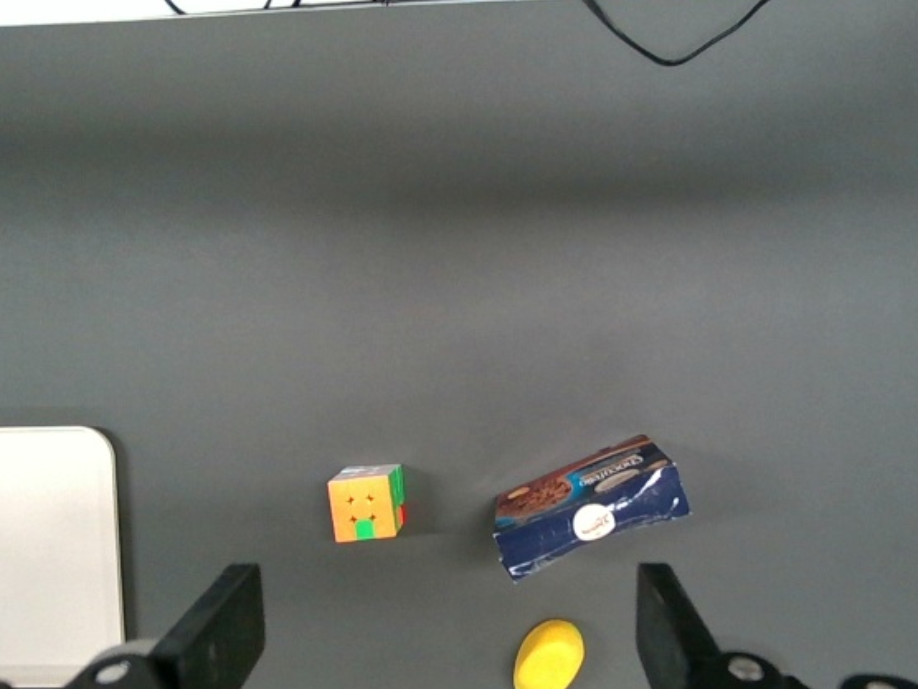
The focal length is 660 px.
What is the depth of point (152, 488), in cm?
64.4
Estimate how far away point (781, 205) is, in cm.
61.1
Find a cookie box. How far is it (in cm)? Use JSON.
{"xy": [619, 488], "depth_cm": 53.2}
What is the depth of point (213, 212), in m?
0.622
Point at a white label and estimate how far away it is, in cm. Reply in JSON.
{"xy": [595, 521], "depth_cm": 52.5}
